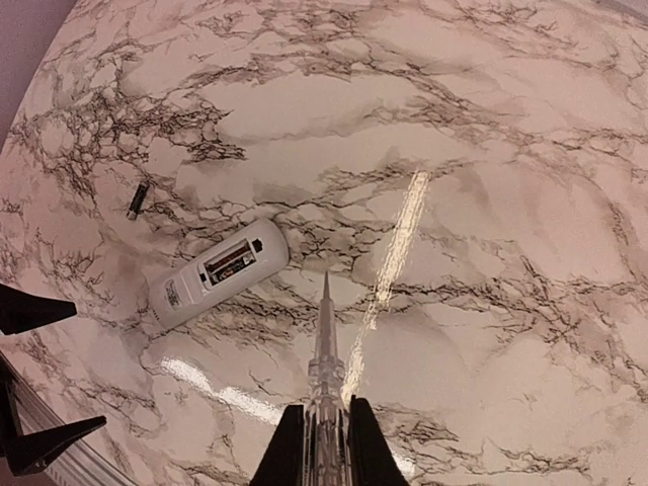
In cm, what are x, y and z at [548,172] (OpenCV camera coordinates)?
(19.7, -5.7, 24.7)

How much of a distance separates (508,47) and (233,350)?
0.386 metres

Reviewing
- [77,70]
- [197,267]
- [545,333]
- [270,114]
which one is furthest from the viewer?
[77,70]

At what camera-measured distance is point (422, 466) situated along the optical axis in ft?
0.782

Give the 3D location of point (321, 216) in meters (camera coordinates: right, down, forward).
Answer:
(0.004, -0.020, 0.288)

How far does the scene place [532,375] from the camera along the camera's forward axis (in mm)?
229

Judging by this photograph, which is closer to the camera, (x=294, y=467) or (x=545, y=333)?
(x=294, y=467)

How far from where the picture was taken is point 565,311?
229 millimetres

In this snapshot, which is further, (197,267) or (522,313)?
(197,267)

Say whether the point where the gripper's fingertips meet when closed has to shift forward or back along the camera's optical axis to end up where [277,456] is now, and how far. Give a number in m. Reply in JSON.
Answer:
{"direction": "back", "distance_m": 0.028}

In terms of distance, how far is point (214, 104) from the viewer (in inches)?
13.08

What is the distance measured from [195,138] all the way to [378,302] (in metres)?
0.237

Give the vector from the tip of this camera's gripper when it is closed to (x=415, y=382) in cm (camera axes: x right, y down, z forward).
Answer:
(7.6, 6.0, 15.8)

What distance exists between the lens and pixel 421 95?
28.3 cm

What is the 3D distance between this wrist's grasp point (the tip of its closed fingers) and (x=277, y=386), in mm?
199

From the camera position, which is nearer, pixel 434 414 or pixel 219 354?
pixel 434 414

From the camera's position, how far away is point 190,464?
11.19 inches

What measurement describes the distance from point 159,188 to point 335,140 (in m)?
0.186

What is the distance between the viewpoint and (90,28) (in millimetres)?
432

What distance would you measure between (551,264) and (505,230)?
0.049m

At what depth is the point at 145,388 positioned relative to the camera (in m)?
0.307

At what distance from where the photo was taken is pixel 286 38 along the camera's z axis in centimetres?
32.5

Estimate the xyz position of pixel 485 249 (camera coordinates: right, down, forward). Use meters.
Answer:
(0.133, 0.007, 0.253)

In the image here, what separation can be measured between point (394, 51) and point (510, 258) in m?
0.216

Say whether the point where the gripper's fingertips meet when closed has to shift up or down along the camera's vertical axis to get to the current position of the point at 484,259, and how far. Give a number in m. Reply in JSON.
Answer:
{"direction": "up", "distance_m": 0.036}

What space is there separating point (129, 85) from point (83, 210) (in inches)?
6.60

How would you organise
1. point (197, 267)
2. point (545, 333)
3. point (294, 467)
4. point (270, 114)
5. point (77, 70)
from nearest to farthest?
point (294, 467)
point (545, 333)
point (197, 267)
point (270, 114)
point (77, 70)
